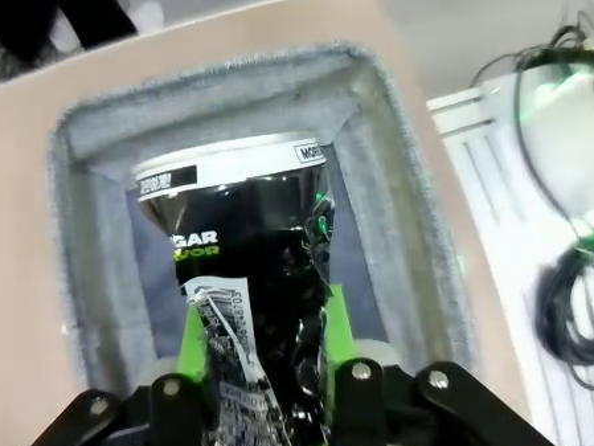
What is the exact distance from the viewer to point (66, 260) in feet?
0.837

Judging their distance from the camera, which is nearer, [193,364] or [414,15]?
[193,364]

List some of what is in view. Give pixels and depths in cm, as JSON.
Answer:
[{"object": "black can", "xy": [254, 270], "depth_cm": 11.9}]

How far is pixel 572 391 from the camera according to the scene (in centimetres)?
47.5

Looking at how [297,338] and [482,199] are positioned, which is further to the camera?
[482,199]

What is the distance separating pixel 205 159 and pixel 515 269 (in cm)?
46.7

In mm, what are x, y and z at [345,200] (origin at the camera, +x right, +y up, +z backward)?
(36, 16, -352)

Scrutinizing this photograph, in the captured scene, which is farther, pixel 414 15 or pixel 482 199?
pixel 414 15

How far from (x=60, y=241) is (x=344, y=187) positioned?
7.95 inches

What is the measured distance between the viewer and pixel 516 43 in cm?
141.6

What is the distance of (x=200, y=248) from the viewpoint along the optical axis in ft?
0.387

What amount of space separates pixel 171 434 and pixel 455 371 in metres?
0.066

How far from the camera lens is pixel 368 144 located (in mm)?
350

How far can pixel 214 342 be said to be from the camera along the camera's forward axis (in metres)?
0.123

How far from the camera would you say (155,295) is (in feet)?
1.069

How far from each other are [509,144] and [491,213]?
0.278 ft

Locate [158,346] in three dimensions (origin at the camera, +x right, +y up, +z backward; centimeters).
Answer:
(-9.6, -8.7, -31.9)

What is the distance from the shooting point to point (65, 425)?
0.094m
